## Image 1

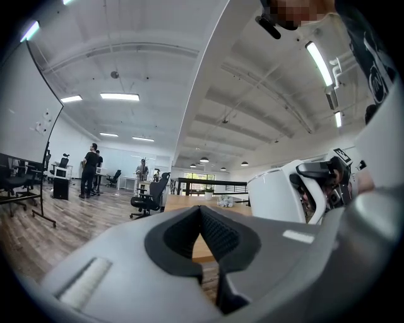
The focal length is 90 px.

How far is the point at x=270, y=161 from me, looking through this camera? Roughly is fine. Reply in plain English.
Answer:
Roughly 561 cm.
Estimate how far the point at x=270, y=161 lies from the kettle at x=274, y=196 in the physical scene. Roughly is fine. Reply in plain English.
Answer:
Estimated: 706 cm.
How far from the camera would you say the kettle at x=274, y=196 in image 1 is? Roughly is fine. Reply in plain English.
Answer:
18 cm.
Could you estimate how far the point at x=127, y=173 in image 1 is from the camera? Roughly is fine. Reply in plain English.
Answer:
Maybe 488 cm.
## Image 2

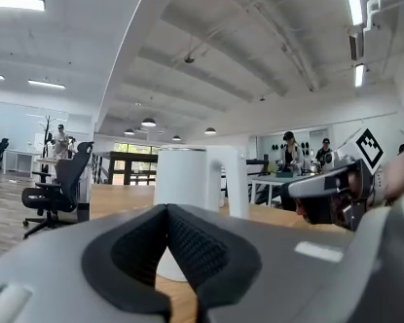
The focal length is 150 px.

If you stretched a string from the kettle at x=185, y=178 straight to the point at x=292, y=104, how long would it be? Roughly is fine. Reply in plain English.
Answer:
They're about 733 cm apart.
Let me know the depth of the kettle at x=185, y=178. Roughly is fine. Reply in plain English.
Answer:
About 26 cm from the camera.
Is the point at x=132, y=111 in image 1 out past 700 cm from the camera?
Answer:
Nope
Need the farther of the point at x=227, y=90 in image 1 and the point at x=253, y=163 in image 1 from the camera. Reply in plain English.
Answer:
The point at x=253, y=163 in image 1 is more distant.
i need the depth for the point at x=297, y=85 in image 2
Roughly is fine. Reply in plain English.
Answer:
Looks like 488 cm.
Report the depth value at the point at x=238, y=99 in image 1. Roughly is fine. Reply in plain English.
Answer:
Approximately 284 cm.
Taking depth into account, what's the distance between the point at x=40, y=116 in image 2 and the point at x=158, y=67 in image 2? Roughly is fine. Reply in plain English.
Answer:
Just about 456 cm.
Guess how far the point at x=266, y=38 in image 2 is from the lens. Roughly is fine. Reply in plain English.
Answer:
Approximately 266 cm.
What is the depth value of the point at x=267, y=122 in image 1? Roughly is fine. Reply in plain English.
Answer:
Around 364 cm.
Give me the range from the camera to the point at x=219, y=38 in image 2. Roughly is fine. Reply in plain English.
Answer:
It's about 271 cm away.
